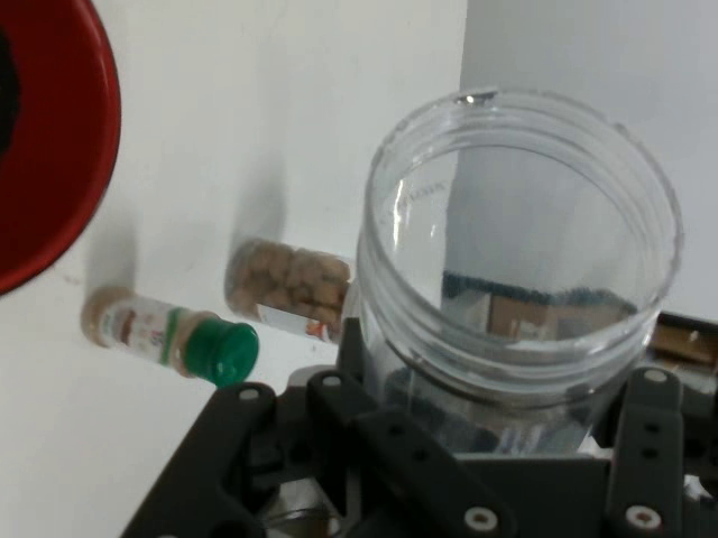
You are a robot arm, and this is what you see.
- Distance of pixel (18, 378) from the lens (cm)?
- approx. 36.9 cm
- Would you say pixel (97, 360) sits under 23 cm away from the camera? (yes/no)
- no
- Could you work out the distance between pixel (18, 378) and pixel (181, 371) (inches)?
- approx. 3.4 in
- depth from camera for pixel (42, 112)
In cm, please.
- approx. 31.7 cm
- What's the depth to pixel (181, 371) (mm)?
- approx. 370 mm
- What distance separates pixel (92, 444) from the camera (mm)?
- approx. 424 mm
